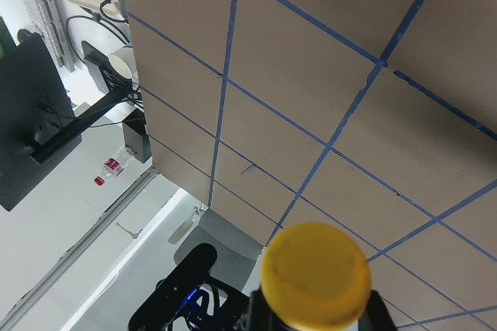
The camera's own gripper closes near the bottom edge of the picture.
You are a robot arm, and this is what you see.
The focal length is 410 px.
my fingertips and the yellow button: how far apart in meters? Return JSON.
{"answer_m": 0.028}

